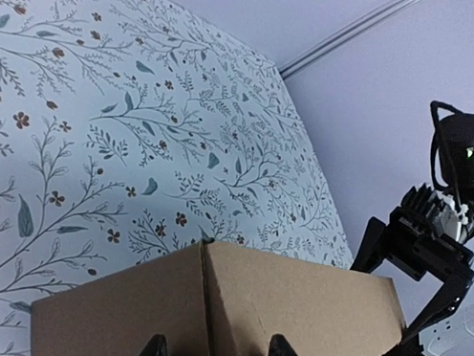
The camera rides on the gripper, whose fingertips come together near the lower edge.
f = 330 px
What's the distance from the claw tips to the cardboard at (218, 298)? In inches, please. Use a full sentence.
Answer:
Distance from the claw tips to the cardboard at (218, 298) is estimated at 0.7 inches.
